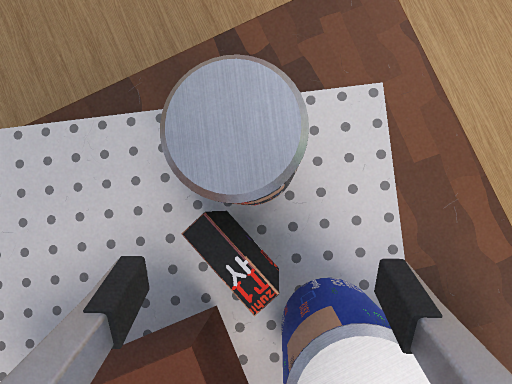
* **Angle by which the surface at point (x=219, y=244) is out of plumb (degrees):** 90
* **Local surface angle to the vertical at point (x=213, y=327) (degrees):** 0
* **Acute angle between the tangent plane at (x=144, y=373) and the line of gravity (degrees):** 89
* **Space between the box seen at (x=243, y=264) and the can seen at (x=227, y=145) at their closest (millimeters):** 9
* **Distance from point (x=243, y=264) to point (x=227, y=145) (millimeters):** 68
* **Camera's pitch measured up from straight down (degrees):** 5
